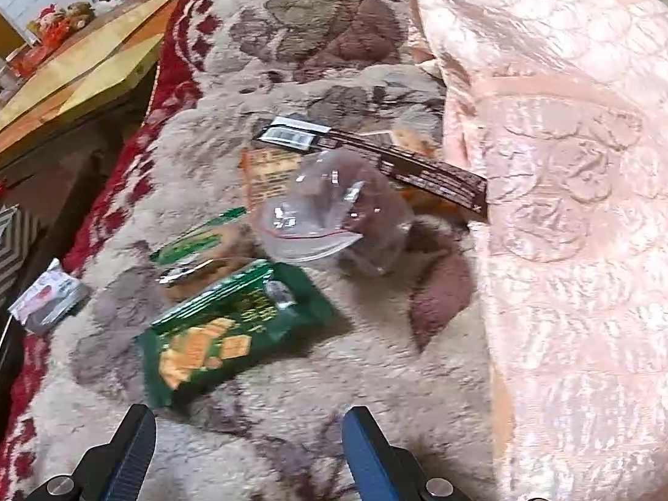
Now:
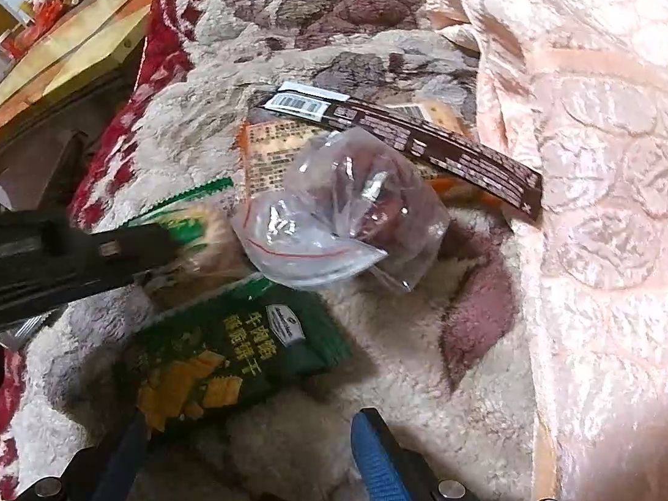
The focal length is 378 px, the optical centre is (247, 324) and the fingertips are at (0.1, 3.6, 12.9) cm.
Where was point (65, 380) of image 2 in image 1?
[91, 356]
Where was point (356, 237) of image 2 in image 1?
[340, 228]
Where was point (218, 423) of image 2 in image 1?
[229, 377]
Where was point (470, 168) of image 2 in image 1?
[429, 181]
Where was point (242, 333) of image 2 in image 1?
[248, 302]
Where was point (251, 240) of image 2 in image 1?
[260, 228]
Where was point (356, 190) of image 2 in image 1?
[340, 195]
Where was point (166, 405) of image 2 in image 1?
[186, 361]
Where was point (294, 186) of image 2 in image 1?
[293, 192]
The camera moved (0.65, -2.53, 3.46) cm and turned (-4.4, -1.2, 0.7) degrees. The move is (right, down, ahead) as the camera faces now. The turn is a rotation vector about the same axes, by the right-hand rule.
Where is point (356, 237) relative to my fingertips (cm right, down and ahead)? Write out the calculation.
Match in image 1: (340, 228)
Lens distortion: small
With the camera's turn undone = (340, 228) rotated by (4.4, 1.2, -0.7) degrees = (349, 195)
Disparity in y = 195 - 237 = -42 px
Pixels from centre = 195 - 324 = -129 px
Depth = (focal length × move down - pixels from centre × move ahead) / disparity = (378 × (-2.53) - (-129) × 3.46) / (-42) = (-956.34 - (-446.34)) / (-42) = -510 / (-42) = 12.1 cm
Right of the camera ≈ 3.7 cm
Down from the camera ≈ -2.9 cm
Offset = (right, down, depth) - fingertips = (3.7, -2.9, 12.1) - (0.1, 3.6, 12.9) = (3.6, -6.5, -0.8) cm
Is that point where the fingertips would close? no
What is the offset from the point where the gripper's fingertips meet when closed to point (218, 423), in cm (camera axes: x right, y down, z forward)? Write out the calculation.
Match in image 1: (229, 377)
Lens distortion: small
With the camera's turn undone = (229, 377) rotated by (4.4, 1.2, -0.7) degrees = (238, 348)
Disparity in y = 348 - 423 = -75 px
Pixels from centre = 348 - 324 = 24 px
Depth = (focal length × move down - pixels from centre × move ahead) / disparity = (378 × (-2.53) - 24 × 3.46) / (-75) = (-956.34 - 83.04) / (-75) = -1039.38 / (-75) = 13.9 cm
Right of the camera = (x - centre x) × depth / focal length = (218 - 247) × 13.9 / 378 = -1.1 cm
Down from the camera = (y - centre y) × depth / focal length = (423 - 324) × 13.9 / 378 = 3.6 cm
Offset = (right, down, depth) - fingertips = (-1.1, 3.6, 13.9) - (0.1, 3.6, 12.9) = (-1.2, 0.0, 1.0) cm
Is that point where the fingertips would close? maybe
